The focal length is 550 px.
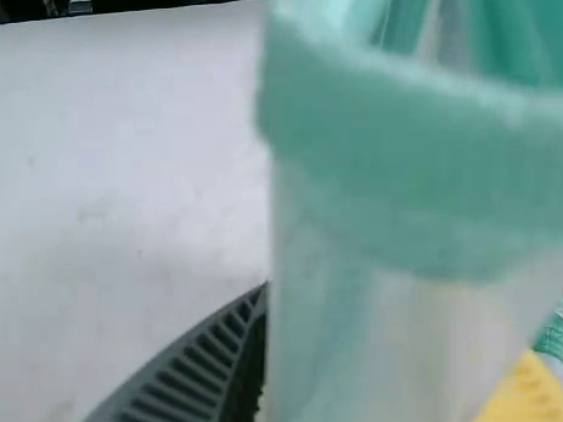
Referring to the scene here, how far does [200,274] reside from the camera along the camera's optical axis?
11.39 inches

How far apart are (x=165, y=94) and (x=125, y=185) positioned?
0.087 metres

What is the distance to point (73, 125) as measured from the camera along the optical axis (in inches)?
14.44

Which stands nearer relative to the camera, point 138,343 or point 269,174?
point 138,343

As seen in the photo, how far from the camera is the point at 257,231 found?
0.306 metres

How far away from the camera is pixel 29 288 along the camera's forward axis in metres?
0.286

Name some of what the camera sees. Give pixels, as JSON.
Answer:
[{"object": "mint-green translucent soft pouch", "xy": [457, 140]}]

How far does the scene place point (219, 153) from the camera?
13.69 inches

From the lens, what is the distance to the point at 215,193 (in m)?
0.326

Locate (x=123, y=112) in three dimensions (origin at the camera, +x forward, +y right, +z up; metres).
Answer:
(0.375, -0.106, 0.067)

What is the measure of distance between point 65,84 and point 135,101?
0.056 meters

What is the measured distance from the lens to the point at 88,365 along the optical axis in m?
0.259

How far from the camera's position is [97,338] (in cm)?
26.7

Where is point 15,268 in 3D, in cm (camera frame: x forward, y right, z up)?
(29.5, -13.7, -2.9)

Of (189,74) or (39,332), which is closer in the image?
(39,332)

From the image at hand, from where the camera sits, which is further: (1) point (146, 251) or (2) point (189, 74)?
(2) point (189, 74)

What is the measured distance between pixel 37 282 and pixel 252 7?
11.33 inches

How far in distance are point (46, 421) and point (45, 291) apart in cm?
6.8
